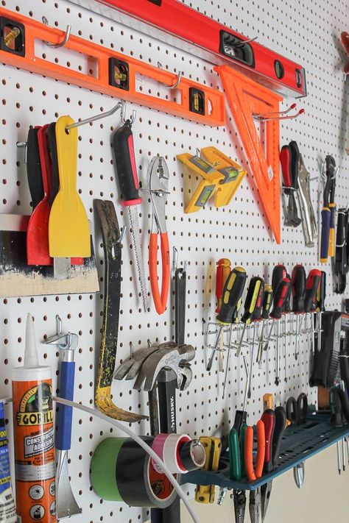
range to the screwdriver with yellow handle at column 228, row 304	194 cm
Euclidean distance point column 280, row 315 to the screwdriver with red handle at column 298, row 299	9 cm
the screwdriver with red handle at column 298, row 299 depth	221 cm
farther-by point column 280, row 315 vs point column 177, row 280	29 cm
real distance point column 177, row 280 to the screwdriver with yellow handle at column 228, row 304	14 cm
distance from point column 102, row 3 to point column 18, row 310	54 cm
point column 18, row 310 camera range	158 cm
